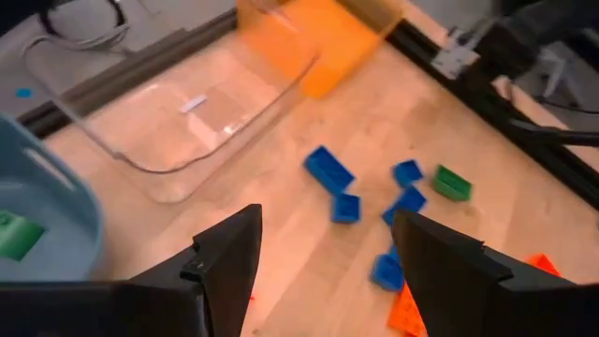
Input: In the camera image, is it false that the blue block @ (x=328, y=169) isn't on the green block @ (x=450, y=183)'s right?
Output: no
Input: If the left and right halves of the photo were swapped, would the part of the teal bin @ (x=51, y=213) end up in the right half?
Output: yes
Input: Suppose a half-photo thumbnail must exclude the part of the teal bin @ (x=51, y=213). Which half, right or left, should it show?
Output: right
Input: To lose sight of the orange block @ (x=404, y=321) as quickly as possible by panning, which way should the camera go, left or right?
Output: left
